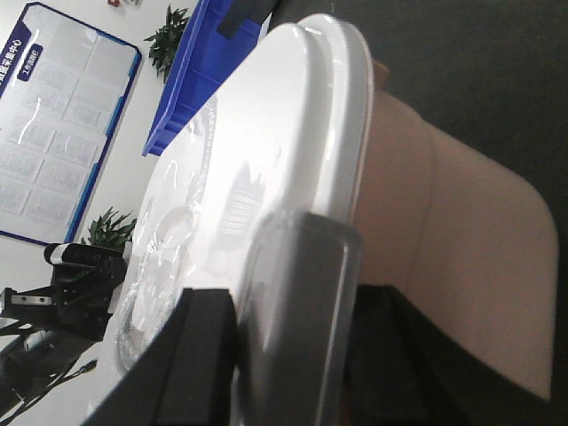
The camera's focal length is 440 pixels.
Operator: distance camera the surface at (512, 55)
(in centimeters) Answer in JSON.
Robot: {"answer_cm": 27.7}
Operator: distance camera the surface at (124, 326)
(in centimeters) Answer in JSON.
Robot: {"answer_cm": 22.4}
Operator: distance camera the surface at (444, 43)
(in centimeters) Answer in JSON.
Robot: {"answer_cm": 34.6}
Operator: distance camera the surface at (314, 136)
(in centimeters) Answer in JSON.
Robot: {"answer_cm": 11.3}
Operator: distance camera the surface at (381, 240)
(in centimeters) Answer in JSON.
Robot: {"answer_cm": 13.1}
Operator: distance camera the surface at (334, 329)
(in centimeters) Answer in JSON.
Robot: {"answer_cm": 8.8}
